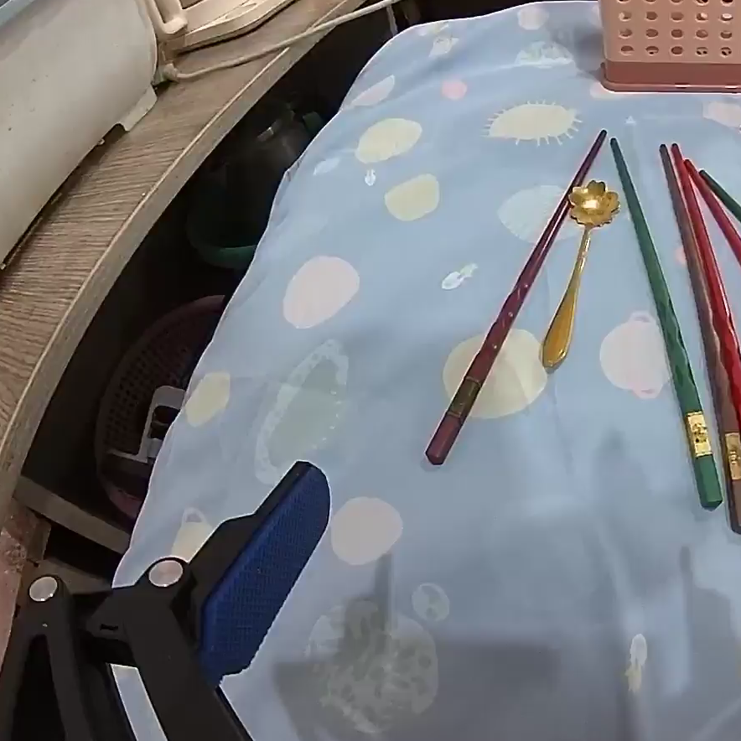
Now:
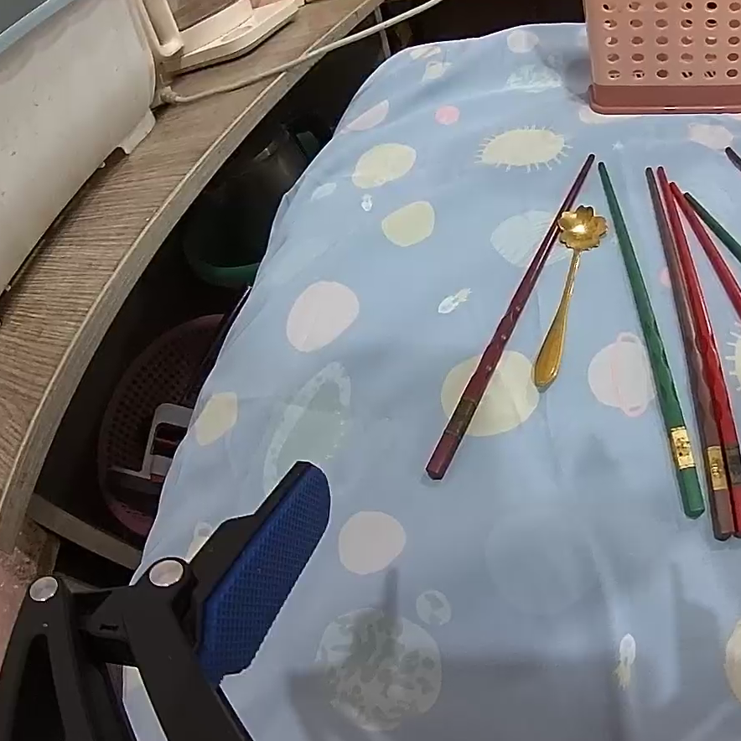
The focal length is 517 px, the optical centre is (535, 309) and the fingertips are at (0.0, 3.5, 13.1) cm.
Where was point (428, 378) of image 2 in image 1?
[430, 356]
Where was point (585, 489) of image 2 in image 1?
[595, 476]
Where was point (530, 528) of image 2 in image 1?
[534, 517]
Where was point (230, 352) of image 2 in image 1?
[225, 330]
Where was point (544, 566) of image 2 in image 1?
[549, 557]
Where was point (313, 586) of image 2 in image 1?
[307, 582]
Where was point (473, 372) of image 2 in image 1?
[478, 351]
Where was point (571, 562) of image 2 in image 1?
[578, 554]
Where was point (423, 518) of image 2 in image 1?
[422, 504]
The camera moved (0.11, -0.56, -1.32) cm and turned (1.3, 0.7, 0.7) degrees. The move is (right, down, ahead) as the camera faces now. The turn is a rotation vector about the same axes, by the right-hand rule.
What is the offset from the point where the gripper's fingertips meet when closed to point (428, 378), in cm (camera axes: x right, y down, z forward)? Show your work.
Match in image 1: (430, 356)
Lens distortion: small
Corrected for the turn = (430, 356) rotated by (-1.3, -0.7, -0.7) degrees = (424, 369)
Shift in y = 369 - 378 = -9 px, too small to triangulate
Depth by eye: about 24.6 cm
Right of the camera: about -5.2 cm
Down from the camera: about 3.4 cm
Offset = (right, down, depth) - fingertips = (-5.2, 3.4, 24.6) - (0.0, 3.5, 13.1) = (-5.2, -0.1, 11.5) cm
Is that point where the fingertips would close? no
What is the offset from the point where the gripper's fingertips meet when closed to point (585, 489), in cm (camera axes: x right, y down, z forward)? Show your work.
Match in image 1: (595, 476)
Lens distortion: small
Corrected for the turn = (595, 476) rotated by (-1.3, -0.7, -0.7) degrees = (591, 488)
Shift in x = 591 - 585 = 6 px, too small to triangulate
Depth by eye: about 20.3 cm
Right of the camera: about 2.1 cm
Down from the camera: about 7.4 cm
Offset = (right, down, depth) - fingertips = (2.1, 7.4, 20.3) - (0.0, 3.5, 13.1) = (2.1, 3.9, 7.2) cm
Is that point where the fingertips would close? no
